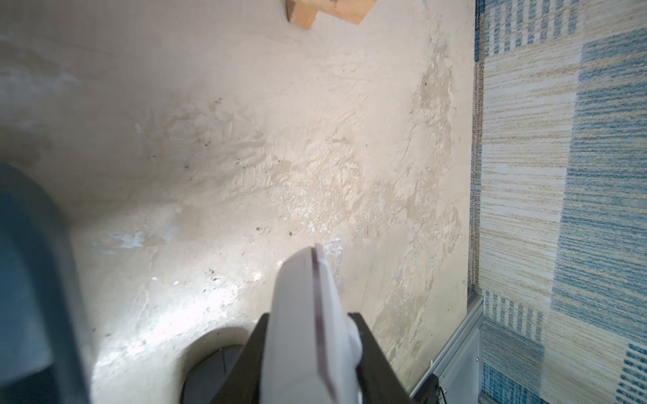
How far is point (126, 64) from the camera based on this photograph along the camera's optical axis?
113 millimetres

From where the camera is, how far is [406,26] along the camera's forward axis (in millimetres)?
237

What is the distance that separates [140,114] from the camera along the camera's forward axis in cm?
11.8

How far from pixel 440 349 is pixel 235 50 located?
1.713ft

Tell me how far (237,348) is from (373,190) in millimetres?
179

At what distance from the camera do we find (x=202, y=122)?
13.6cm

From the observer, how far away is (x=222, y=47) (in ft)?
0.450

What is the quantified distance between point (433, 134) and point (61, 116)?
33.9 centimetres

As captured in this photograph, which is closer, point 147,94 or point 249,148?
point 147,94

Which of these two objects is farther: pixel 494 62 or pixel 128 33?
pixel 494 62

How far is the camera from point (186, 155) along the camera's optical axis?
0.134 meters

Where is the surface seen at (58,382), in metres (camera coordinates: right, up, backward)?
(-0.124, -0.085, -0.110)

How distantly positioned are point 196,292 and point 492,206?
0.523 metres

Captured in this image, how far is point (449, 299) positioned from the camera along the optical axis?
40.4 cm

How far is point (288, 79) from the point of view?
0.165 metres

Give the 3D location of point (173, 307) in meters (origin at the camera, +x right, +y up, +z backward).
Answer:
(-0.086, -0.064, -0.140)

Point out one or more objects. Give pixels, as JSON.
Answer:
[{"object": "white mouse", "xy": [304, 332]}]

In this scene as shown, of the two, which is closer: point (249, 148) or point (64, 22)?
point (64, 22)
